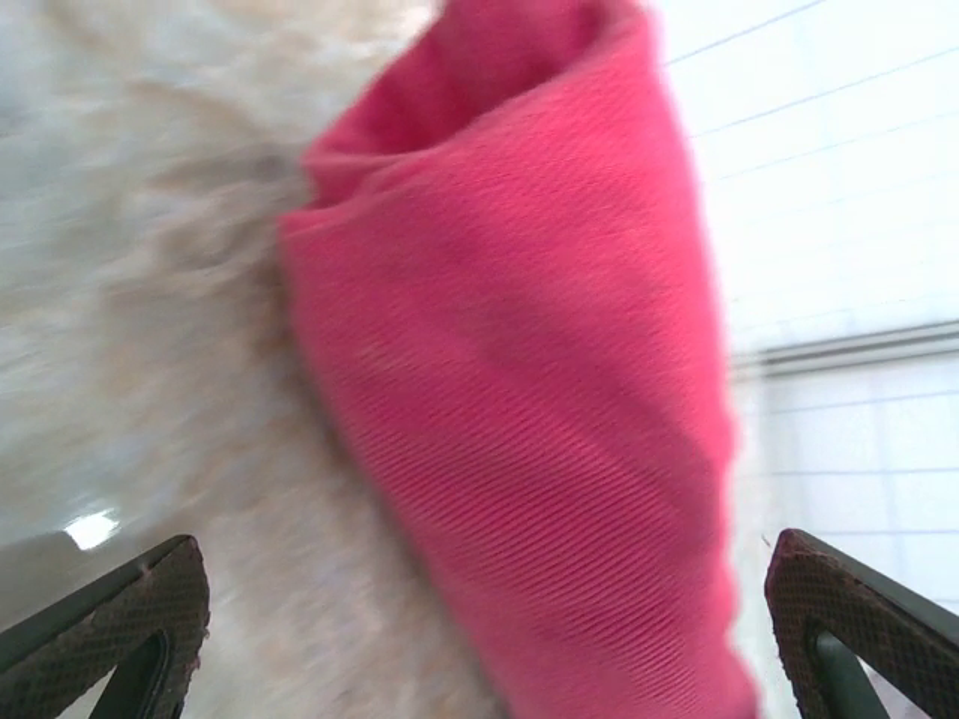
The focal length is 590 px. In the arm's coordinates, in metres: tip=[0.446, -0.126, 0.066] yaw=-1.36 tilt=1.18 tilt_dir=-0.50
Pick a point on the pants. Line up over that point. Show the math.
Pants: at (525, 421)
Where the gripper would land: (260, 563)
Gap right in the image ≈ 0.006 m
Gap up in the image ≈ 0.024 m
Image right, in the arm's axes = (cos(yaw), sin(yaw)) = (cos(-1.36), sin(-1.36)) = (0.209, -0.978)
Image up, in the arm's axes = (-sin(yaw), cos(yaw)) = (0.978, 0.209)
Move = gap right · image right + gap up · image up = 0.006 · (0.209, -0.978) + 0.024 · (0.978, 0.209) = (0.025, -0.001) m
Target = tip + move = (0.446, -0.126) + (0.025, -0.001) = (0.471, -0.127) m
Length of the move = √(0.025² + (-0.001)²) = 0.025 m
Lined up to begin with (within 0.02 m)? 0.025 ≥ 0.02, so no
